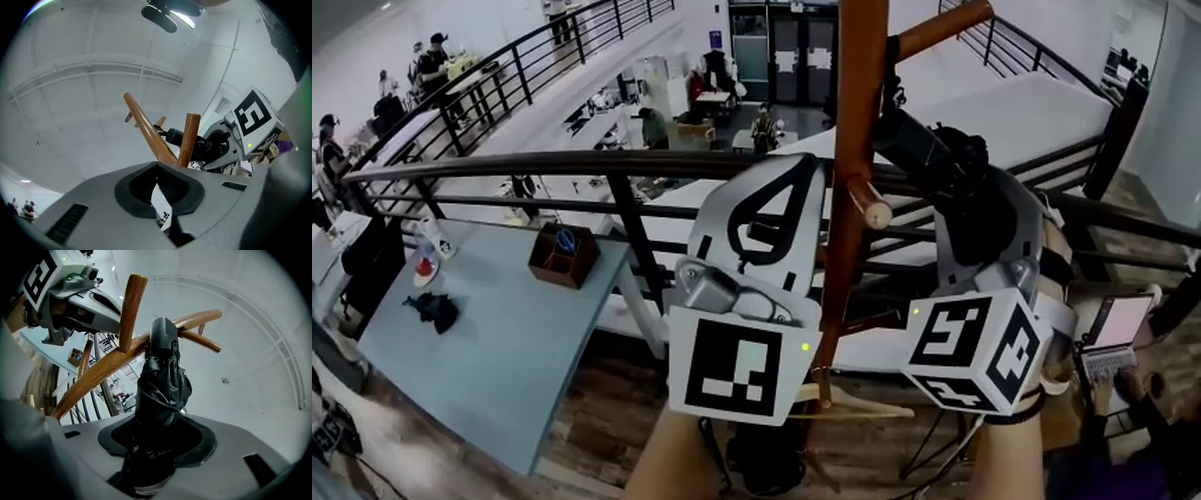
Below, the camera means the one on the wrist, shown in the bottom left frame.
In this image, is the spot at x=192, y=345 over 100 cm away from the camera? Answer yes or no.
Yes
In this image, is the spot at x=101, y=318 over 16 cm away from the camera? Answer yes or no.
No
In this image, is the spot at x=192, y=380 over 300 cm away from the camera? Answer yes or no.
Yes
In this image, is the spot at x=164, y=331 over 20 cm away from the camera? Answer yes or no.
No
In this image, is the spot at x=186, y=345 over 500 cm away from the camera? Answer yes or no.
No
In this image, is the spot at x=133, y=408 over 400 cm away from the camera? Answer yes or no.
Yes
